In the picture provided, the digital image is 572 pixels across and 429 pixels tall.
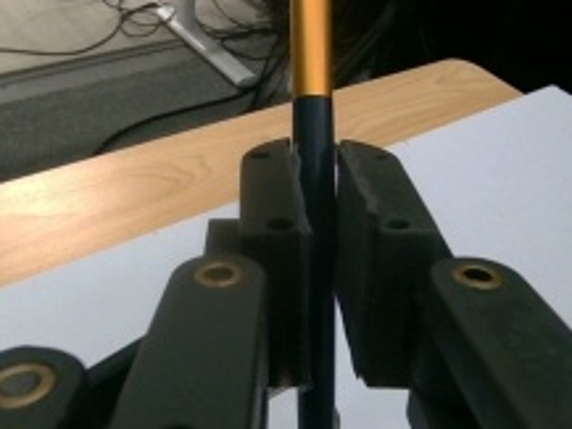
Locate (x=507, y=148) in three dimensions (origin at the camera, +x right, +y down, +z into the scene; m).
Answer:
(0.166, -0.049, 0.434)

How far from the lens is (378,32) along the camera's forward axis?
1.398 metres

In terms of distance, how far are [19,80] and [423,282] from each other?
1.679 meters

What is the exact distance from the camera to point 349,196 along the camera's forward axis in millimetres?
99

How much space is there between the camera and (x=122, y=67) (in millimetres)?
1681

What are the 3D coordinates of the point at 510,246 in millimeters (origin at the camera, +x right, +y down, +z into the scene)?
(137, 20, 351)

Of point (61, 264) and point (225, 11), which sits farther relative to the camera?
point (225, 11)

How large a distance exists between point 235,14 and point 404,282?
6.709 ft

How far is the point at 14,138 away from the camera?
1362 mm

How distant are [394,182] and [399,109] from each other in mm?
409

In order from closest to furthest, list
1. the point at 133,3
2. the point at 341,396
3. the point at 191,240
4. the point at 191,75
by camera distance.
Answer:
the point at 341,396 < the point at 191,240 < the point at 191,75 < the point at 133,3

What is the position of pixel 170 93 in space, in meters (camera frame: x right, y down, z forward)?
(-0.323, -0.336, 1.611)

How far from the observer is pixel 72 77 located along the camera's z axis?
159.5cm

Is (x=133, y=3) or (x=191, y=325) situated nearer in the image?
(x=191, y=325)

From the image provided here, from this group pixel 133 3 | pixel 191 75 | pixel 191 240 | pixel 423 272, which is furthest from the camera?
pixel 133 3

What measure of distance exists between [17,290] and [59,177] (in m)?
0.111

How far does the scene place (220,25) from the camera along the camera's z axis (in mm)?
1922

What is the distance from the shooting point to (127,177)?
1.232 feet

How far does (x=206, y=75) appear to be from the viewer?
172.2 centimetres

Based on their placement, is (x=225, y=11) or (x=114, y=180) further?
(x=225, y=11)

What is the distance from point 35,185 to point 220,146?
128 millimetres

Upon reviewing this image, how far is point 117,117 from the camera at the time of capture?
1495 mm

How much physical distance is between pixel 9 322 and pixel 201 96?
142.6cm
